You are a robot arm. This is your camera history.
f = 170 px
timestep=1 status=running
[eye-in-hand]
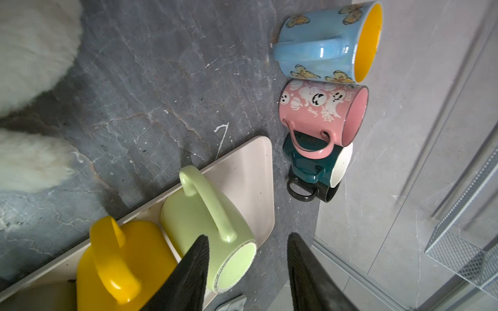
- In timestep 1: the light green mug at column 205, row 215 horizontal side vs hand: left
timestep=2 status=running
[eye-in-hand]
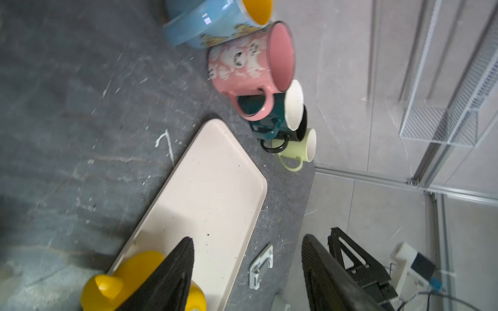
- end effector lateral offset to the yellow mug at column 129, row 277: left: 12.9 cm
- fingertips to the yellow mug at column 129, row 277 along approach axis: 5.0 cm
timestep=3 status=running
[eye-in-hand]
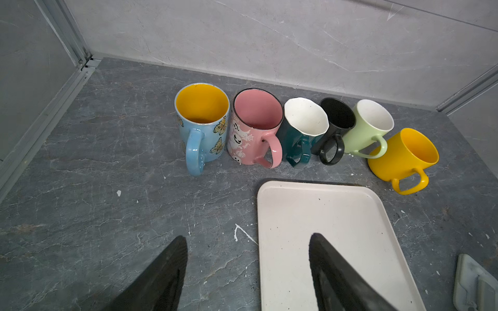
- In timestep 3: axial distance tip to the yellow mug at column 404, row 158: 23.5 cm
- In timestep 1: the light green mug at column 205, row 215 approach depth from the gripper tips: 7.1 cm
